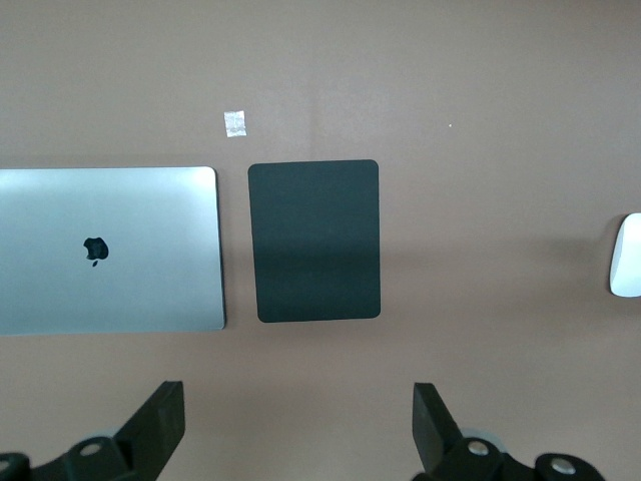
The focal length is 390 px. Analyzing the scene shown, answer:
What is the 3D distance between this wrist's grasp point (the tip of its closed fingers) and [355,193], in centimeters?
35.4

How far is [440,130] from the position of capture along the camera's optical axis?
48.1 centimetres

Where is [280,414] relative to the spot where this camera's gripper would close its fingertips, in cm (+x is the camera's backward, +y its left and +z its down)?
(-37.9, 5.0, 17.6)

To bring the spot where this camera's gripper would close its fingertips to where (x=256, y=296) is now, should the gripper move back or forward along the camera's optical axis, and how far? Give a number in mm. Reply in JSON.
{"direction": "forward", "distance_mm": 347}

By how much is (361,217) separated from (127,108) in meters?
0.315

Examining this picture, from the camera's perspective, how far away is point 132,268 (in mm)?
490

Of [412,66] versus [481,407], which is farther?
[481,407]

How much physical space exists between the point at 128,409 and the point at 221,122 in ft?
1.346

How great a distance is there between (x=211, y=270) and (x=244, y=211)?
0.279 ft

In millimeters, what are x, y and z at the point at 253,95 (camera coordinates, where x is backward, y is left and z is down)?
(-468, 84, -180)

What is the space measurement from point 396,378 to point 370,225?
0.217 meters

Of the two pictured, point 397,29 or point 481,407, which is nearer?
point 397,29

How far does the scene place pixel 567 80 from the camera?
1.555 ft

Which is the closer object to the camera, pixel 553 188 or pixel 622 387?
pixel 553 188

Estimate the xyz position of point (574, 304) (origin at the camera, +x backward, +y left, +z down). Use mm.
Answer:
(-525, -342, 81)

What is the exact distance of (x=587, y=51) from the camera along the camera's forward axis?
18.46 inches

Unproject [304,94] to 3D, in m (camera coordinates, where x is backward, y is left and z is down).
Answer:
(-0.469, 0.023, -0.182)

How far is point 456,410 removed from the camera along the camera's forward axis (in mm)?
549

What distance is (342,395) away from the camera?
540mm

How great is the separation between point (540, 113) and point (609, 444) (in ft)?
1.597

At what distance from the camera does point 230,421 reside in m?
0.543

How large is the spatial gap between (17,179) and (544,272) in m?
0.679

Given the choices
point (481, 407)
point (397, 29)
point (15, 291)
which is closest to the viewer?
point (397, 29)

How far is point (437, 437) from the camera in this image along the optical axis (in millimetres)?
114

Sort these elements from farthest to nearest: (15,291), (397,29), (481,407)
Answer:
(481,407) > (15,291) > (397,29)

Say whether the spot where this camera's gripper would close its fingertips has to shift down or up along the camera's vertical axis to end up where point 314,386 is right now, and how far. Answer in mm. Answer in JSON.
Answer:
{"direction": "down", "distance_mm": 133}

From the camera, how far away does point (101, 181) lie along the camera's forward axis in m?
0.471
